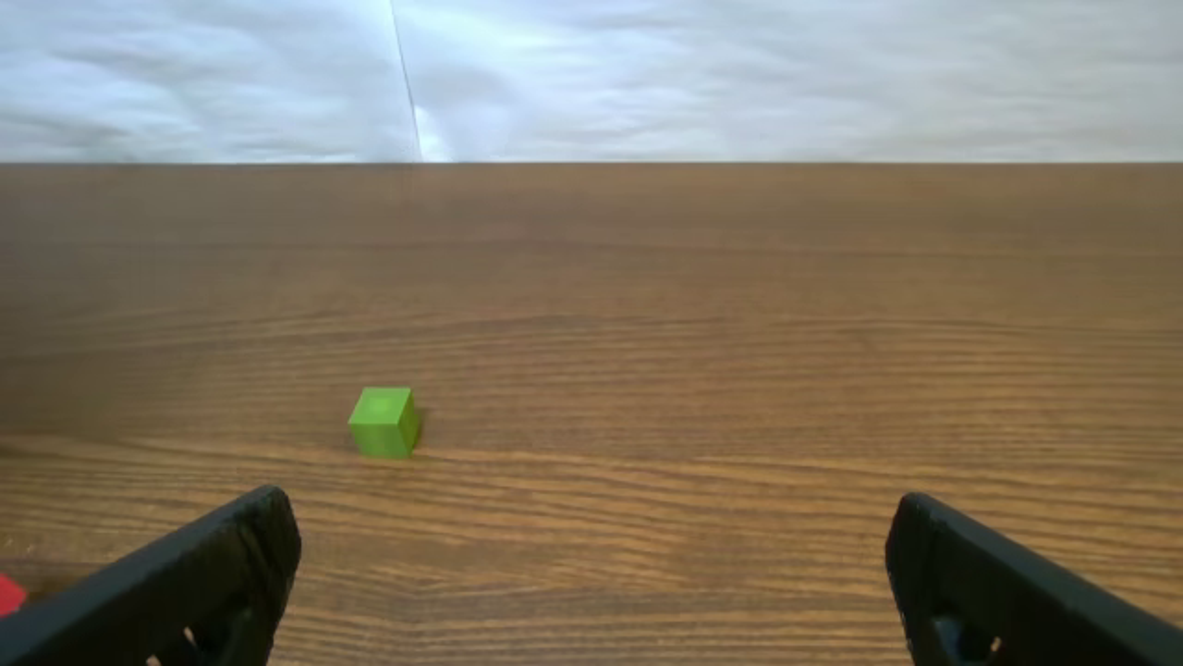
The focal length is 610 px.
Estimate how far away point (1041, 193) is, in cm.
54.8
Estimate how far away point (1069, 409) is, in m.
0.34
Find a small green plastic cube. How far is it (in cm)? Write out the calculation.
Pixel: (383, 422)
Edges: (384, 387), (384, 456)
Span in the image = 456 - 387 = 69 px
True span: about 3.7 cm
Depth = focal length * true span / span in the image = 610 * 3.7 / 69 = 32.7 cm
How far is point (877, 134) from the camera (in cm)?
59.8
